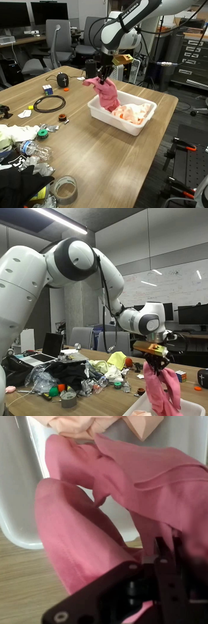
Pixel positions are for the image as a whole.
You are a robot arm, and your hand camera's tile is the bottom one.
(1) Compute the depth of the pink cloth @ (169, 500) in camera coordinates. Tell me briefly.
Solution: Maybe 0.151 meters.
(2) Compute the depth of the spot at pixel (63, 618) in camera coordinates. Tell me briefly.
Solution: Maybe 0.086 meters.
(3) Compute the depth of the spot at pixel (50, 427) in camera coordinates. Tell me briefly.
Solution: Maybe 0.324 meters.
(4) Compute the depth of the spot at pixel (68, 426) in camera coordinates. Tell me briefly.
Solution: Maybe 0.277 meters.
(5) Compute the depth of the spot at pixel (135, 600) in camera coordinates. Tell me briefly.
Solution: Maybe 0.121 meters.
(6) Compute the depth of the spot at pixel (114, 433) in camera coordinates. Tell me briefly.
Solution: Maybe 0.334 meters.
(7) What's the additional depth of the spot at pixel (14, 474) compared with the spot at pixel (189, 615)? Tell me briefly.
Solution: Estimated 0.253 meters.
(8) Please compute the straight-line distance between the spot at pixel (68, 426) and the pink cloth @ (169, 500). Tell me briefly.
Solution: Approximately 0.184 meters.
